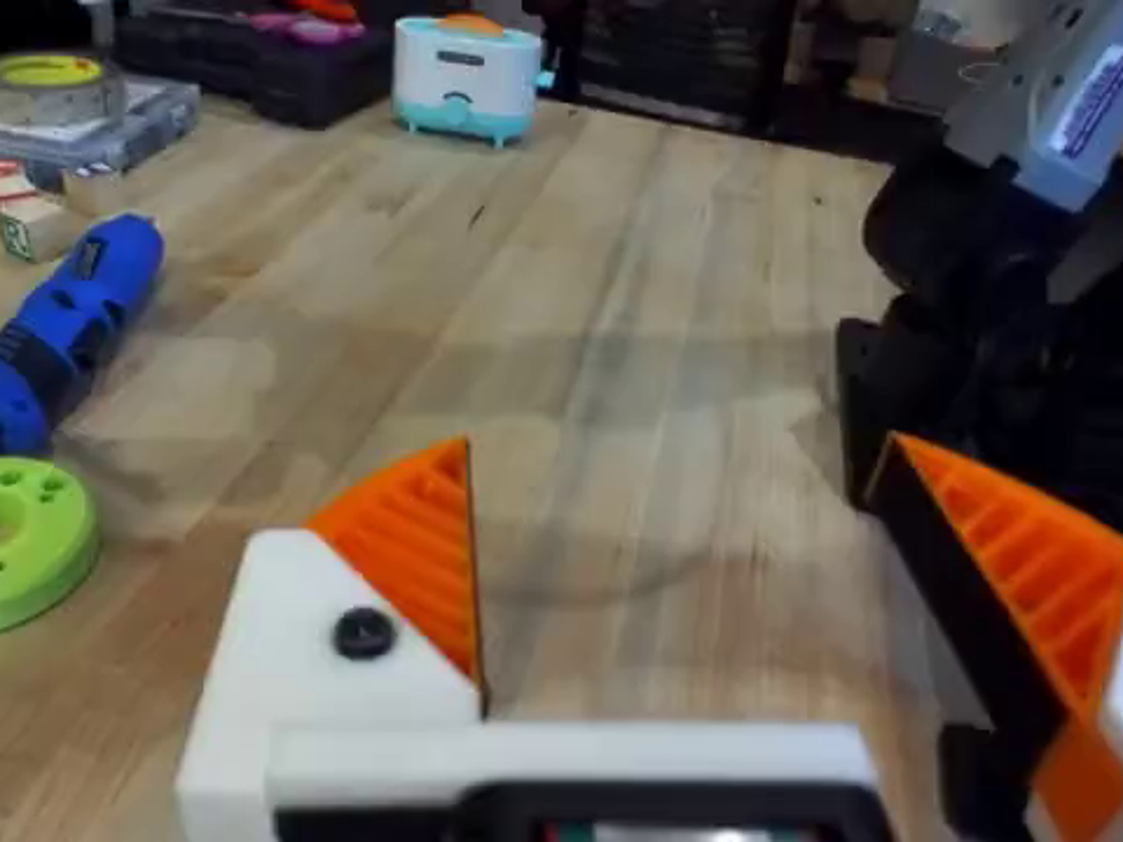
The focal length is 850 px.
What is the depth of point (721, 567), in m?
0.393
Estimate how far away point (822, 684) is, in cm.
34.5
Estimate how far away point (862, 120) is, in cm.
182.1
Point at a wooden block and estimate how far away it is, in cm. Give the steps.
Location: (40, 225)
Endpoints: (38, 197), (38, 260)
Apparent size = 260 - 197 = 63 px
True size ≈ 4.0 cm
Distance from the camera = focal length · true size / apparent size = 850 · 4.0 / 63 = 54.0 cm
